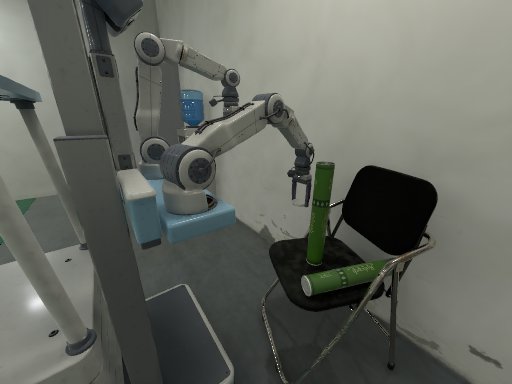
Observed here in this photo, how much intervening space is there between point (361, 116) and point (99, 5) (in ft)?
3.46

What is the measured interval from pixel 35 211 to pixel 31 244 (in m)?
3.19

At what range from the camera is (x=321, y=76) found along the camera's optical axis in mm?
1163

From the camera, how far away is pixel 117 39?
9.832 ft

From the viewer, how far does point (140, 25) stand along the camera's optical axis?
3.11 m

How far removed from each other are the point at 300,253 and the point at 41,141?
1044mm

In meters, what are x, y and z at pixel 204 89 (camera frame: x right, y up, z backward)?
(-0.600, 1.195, -2.377)

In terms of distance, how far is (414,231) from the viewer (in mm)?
726

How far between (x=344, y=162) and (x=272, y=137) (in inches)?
24.95

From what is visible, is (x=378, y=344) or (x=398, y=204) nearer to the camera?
(x=398, y=204)

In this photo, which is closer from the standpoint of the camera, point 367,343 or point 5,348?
point 5,348

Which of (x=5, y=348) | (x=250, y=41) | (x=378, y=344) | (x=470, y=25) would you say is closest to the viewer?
(x=5, y=348)

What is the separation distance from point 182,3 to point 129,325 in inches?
126.76

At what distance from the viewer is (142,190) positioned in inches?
15.84

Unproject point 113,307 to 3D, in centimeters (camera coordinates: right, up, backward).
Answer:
(-34.8, -28.2, -49.9)

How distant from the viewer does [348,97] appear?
3.492 feet

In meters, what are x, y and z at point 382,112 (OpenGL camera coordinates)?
(0.590, 0.371, -0.952)

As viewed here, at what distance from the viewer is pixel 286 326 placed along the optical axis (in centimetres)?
112.3

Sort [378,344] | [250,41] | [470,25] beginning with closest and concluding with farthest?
[470,25] → [378,344] → [250,41]

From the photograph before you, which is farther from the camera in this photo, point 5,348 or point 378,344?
point 378,344

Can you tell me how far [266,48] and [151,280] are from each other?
1.84m

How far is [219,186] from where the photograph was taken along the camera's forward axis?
2.57m

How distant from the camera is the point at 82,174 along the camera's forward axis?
39.5cm
